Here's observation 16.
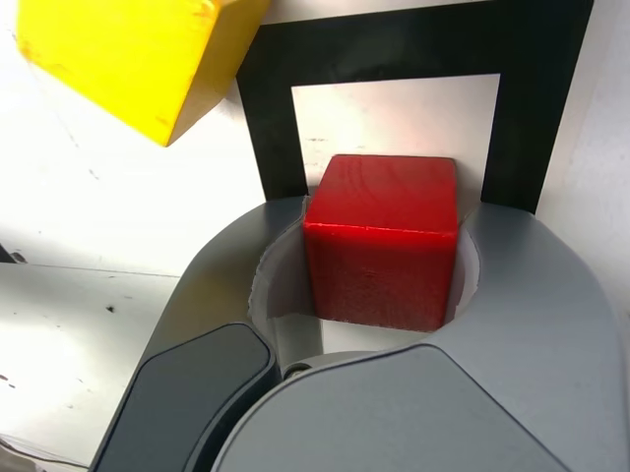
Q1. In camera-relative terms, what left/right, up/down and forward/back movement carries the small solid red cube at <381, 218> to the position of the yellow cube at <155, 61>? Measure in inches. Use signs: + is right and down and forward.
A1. -2.1, -1.3, -0.7

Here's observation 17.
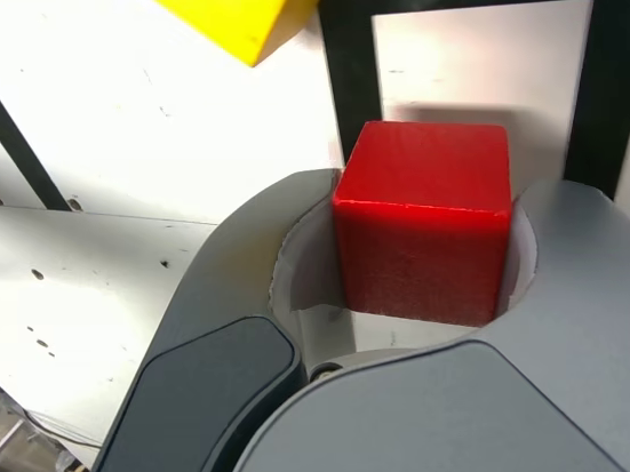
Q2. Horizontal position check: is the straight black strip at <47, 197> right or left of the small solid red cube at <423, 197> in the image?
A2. left

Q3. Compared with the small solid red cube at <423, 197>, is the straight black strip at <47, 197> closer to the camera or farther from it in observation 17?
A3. farther

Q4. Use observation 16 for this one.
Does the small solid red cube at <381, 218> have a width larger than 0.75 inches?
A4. Yes

